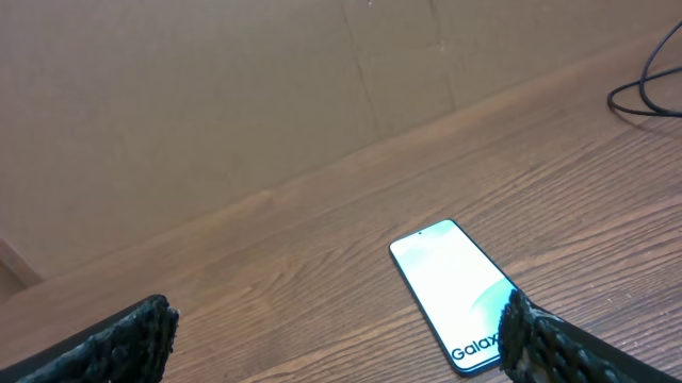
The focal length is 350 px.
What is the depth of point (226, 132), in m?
0.582
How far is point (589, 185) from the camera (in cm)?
35.4
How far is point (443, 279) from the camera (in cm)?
30.8
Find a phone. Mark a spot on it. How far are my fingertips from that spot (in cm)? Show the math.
Where the fingertips would meet: at (338, 314), depth ≈ 9.5 cm
Phone: at (463, 287), depth ≈ 29.2 cm
Ahead = object depth - fingertip depth = 29.2 - 9.5 = 19.7 cm
Right of the fingertips ≈ 10.3 cm
Down from the fingertips ≈ 4.7 cm
Total distance = √(ahead² + right² + down²) = √(19.7² + 10.3² + 4.7²) = 22.7 cm
